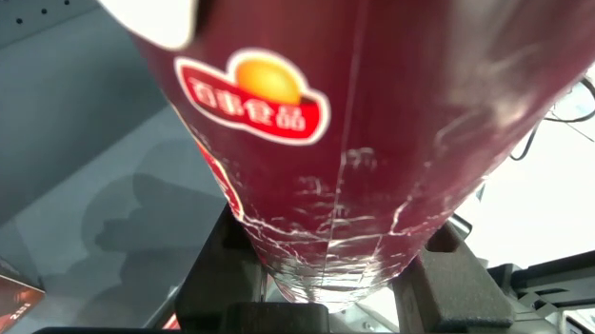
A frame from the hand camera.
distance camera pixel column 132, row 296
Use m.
0.216 metres.

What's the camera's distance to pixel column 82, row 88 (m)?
0.290 metres.

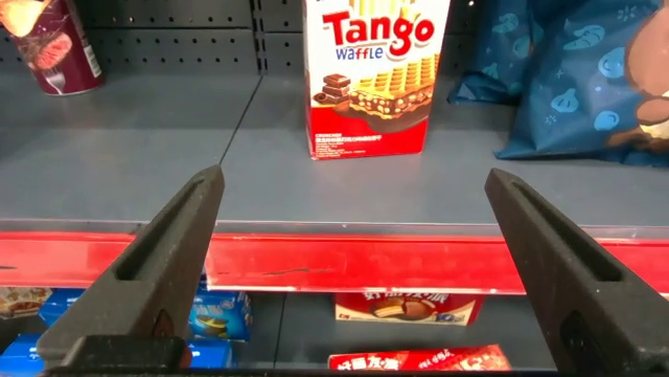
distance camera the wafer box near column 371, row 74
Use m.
0.290 metres.

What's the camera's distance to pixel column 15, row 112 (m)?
0.397 metres.

